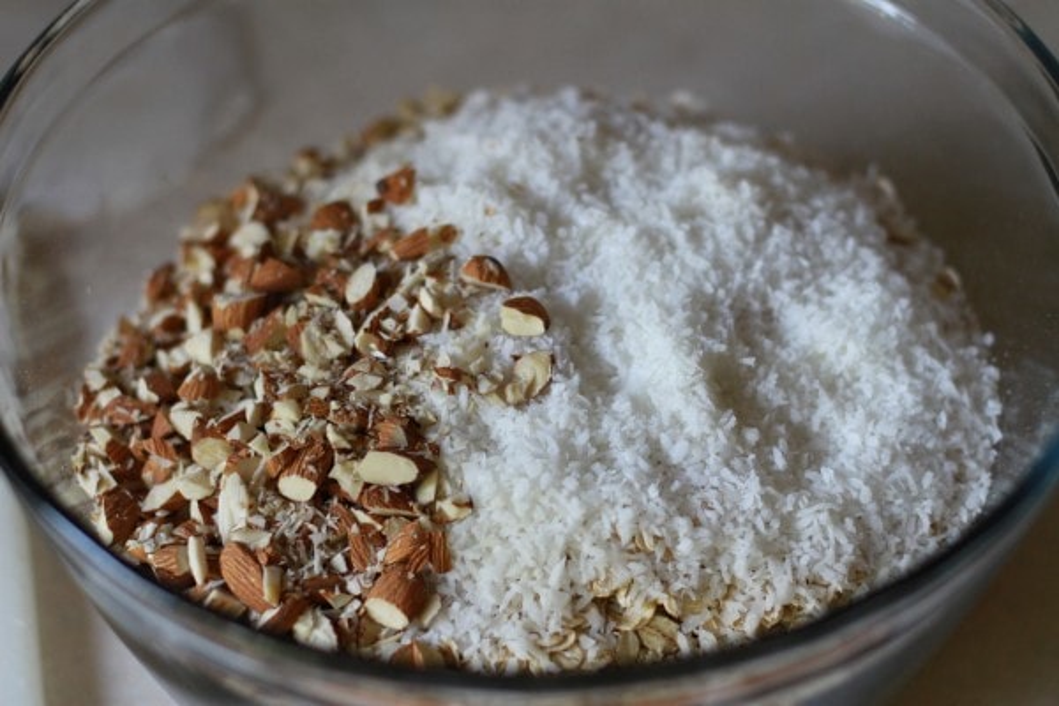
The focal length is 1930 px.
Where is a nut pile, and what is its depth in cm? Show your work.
Location: (295, 412)
Edges: (253, 623), (375, 131)
Size in the image = √((375 - 253)² + (623 - 131)²) = 507 px
True size ≈ 11.8 cm
Depth = focal length × true size / size in the image = 1930 × 11.8 / 507 = 44.9 cm
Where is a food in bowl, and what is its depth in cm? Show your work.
Location: (539, 392)
Edges: (80, 413), (991, 371)
Size in the image = √((991 - 80)² + (413 - 371)²) = 912 px
True size ≈ 21.1 cm
Depth = focal length × true size / size in the image = 1930 × 21.1 / 912 = 44.7 cm
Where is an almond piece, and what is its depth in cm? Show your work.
Location: (244, 576)
Edges: (226, 544), (263, 611)
Size in the image = √((263 - 226)² + (611 - 544)²) = 77 px
True size ≈ 1.7 cm
Depth = focal length × true size / size in the image = 1930 × 1.7 / 77 = 42.6 cm
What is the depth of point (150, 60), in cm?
55.8
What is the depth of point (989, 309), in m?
0.506
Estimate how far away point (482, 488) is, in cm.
42.3
